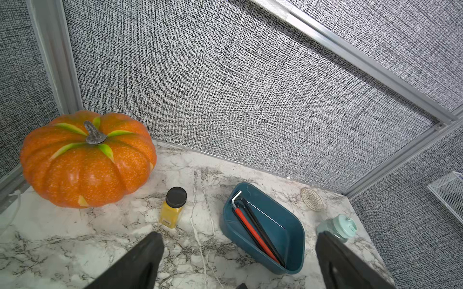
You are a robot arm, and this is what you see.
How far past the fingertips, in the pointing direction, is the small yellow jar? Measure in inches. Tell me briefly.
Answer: 7.9 in ahead.
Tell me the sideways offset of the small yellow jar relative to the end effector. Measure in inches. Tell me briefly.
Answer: About 5.1 in to the left, I think.
